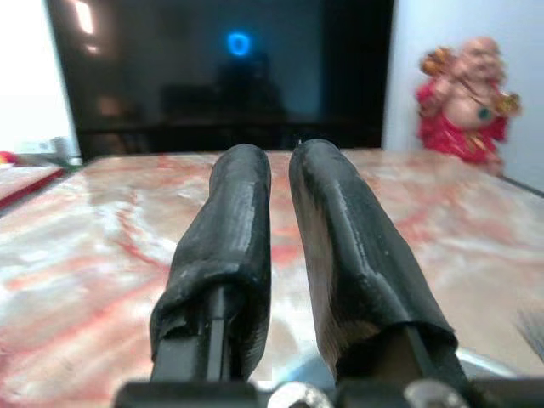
Is distance camera to the spot at <449, 54> smaller than 530 mm? Reply YES or NO.
NO.
Is the spot at <139, 247> at a shallower depth than the spot at <53, 320>? Reply YES or NO.
NO.
Depth of the spot at <70, 239> from the viewer?
Around 460 mm.
Check the photo: how much farther is the spot at <447, 223> than the spot at <507, 314>?
Around 184 mm.
What distance is there between the spot at <447, 223> and the spot at <53, 320>?
Around 493 mm.
Find the depth of the spot at <458, 325>.
Around 290 mm.
